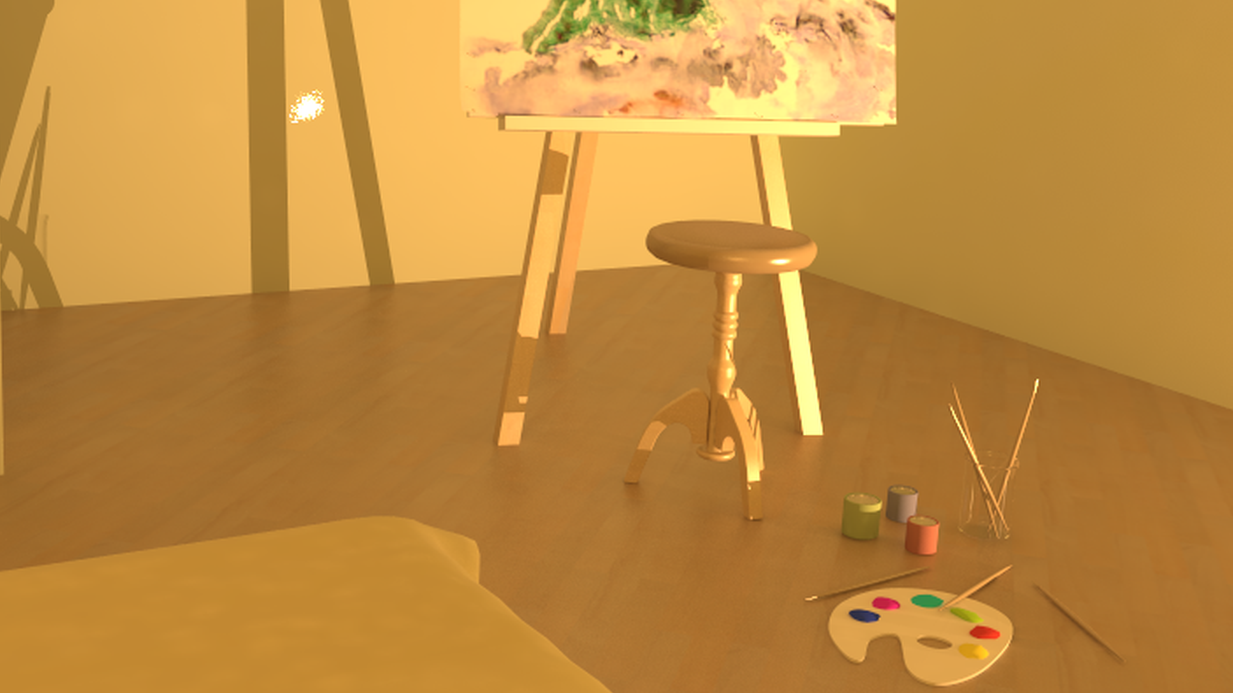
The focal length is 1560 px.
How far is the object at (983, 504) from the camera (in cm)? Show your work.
Edge pixels: (990, 450), (983, 538)
Physical size ≈ 17.7 cm
Size in the image = √((990 - 983)² + (538 - 450)²) = 88 px
Distance from the camera = focal length × physical size / size in the image = 1560 × 17.7 / 88 = 313.8 cm
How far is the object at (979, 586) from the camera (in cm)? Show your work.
Edge pixels: (941, 608), (1011, 566)
Physical size ≈ 14.9 cm
Size in the image = √((1011 - 941)² + (608 - 566)²) = 82 px
Distance from the camera = focal length × physical size / size in the image = 1560 × 14.9 / 82 = 283.5 cm
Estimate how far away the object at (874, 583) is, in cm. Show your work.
Edge pixels: (807, 602), (928, 567)
Physical size ≈ 23.0 cm
Size in the image = √((928 - 807)² + (602 - 567)²) = 126 px
Distance from the camera = focal length × physical size / size in the image = 1560 × 23.0 / 126 = 284.8 cm
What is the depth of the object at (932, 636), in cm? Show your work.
Edge pixels: (829, 615), (1004, 653)
Physical size ≈ 30.4 cm
Size in the image = √((1004 - 829)² + (653 - 615)²) = 179 px
Distance from the camera = focal length × physical size / size in the image = 1560 × 30.4 / 179 = 264.9 cm
